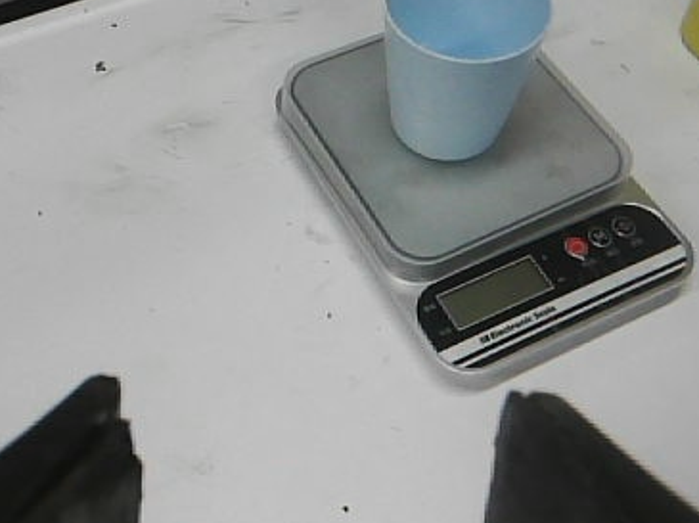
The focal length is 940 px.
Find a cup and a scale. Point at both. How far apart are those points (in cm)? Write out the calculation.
Cup: pixel (468, 8), depth ≈ 45.6 cm
Scale: pixel (514, 251), depth ≈ 45.7 cm
Gap across the image ≈ 12.0 cm
Depth gap = 45.7 - 45.6 = 0.1 cm
Straight-line distance = √(gap across the image² + depth gap²) = √(12.0² + 0.1²) = 12.0 cm
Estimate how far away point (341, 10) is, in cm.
58.9
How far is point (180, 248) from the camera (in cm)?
48.2
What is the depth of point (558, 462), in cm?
10.1
